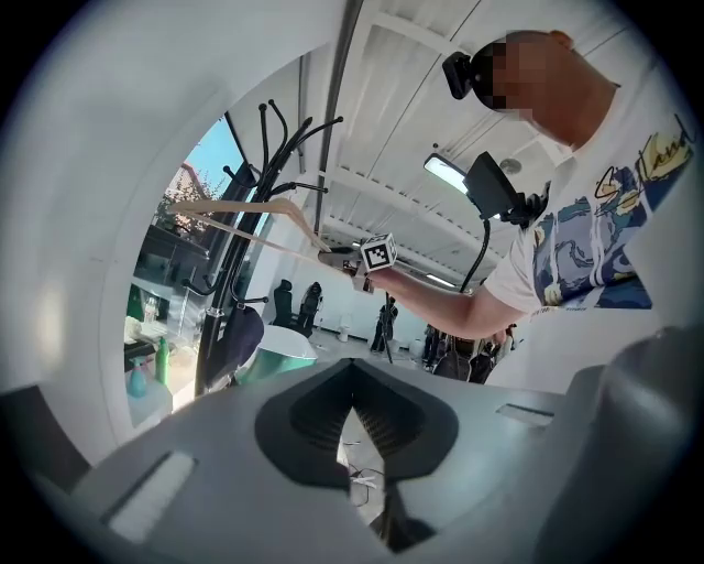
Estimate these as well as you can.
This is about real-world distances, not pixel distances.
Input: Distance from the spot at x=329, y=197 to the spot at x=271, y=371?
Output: 289 centimetres
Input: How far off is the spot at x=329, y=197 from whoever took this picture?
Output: 290 centimetres
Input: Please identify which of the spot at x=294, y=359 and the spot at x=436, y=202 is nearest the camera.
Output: the spot at x=294, y=359
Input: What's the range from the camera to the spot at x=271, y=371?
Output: 102 centimetres
